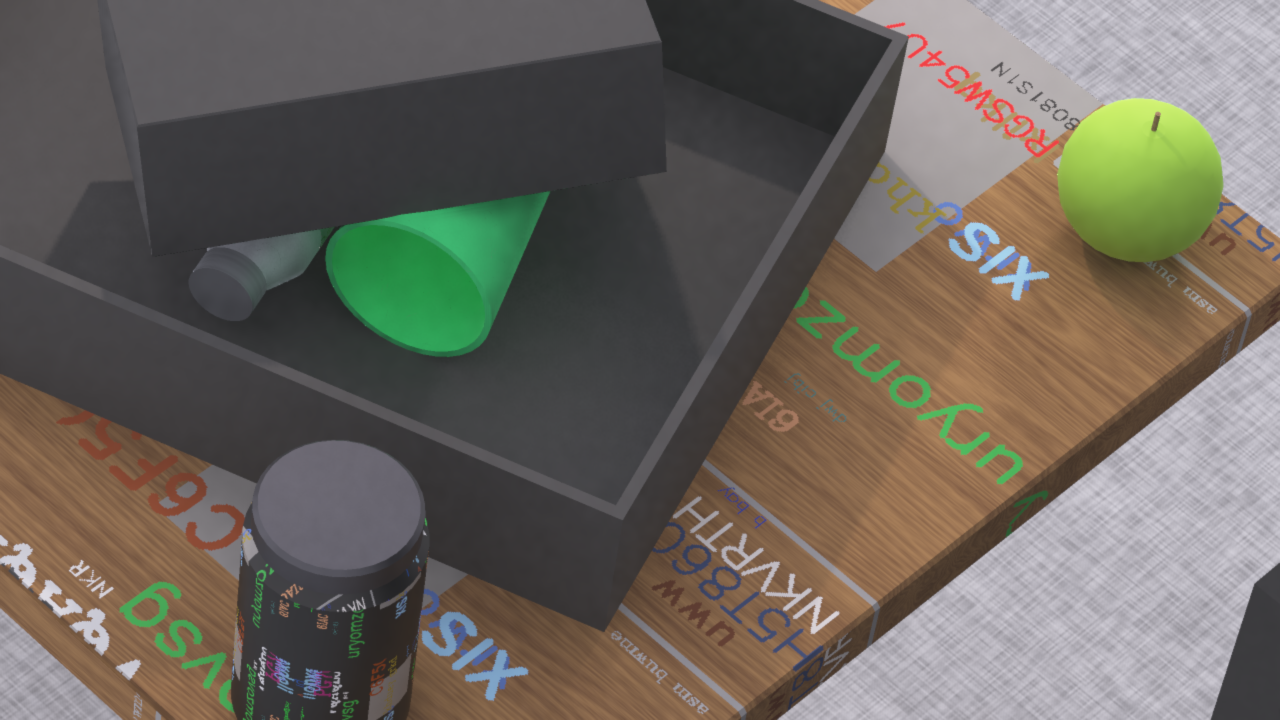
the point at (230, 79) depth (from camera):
2.1 m
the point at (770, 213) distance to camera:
2.3 m
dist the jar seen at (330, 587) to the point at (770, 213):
0.4 m
